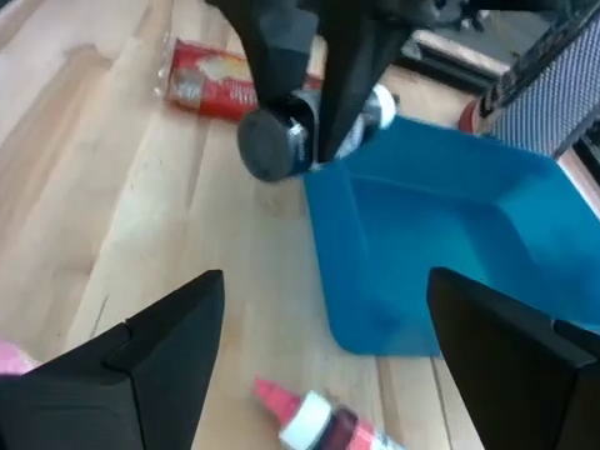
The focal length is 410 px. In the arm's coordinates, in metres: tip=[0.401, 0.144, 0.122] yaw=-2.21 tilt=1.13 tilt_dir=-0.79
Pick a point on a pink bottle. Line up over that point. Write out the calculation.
Pink bottle: at (320, 425)
Where the gripper would land: (239, 431)
Error right in the image ≈ 0.033 m
Error up in the image ≈ -0.001 m
Image right, in the arm's axes = (cos(yaw), sin(yaw)) = (cos(-2.21), sin(-2.21)) = (-0.597, -0.803)
Image up, in the arm's axes = (-sin(yaw), cos(yaw)) = (0.803, -0.597)
Move = error right × image right + error up × image up = 0.033 × (-0.597, -0.803) + (-0.001) × (0.803, -0.597) = (-0.021, -0.026) m
New position = tip + move = (0.401, 0.144) + (-0.021, -0.026) = (0.380, 0.118) m
Length of the move = √((-0.021)² + (-0.026)²) = 0.033 m
Lined up to begin with (within 0.02 m)? 0.033 ≥ 0.02, so no
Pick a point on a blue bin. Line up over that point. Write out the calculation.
Blue bin: at (440, 199)
Where the gripper would land: (239, 431)
Error right in the image ≈ 0.178 m
Error up in the image ≈ 0.228 m
Image right, in the arm's axes = (cos(yaw), sin(yaw)) = (cos(-2.21), sin(-2.21)) = (-0.597, -0.803)
Image up, in the arm's axes = (-sin(yaw), cos(yaw)) = (0.803, -0.597)
Move = error right × image right + error up × image up = 0.178 × (-0.597, -0.803) + 0.228 × (0.803, -0.597) = (0.077, -0.279) m
New position = tip + move = (0.401, 0.144) + (0.077, -0.279) = (0.478, -0.135) m
Length of the move = √(0.077² + (-0.279)²) = 0.289 m
Lined up to begin with (within 0.02 m)? 0.289 ≥ 0.02, so no
